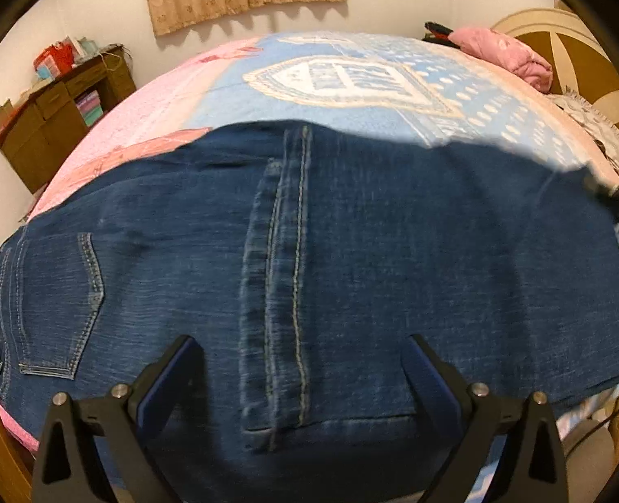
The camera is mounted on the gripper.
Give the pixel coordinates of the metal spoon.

not visible

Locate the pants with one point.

347,273

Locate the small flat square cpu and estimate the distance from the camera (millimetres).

no small flat square cpu in view

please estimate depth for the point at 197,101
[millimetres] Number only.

289

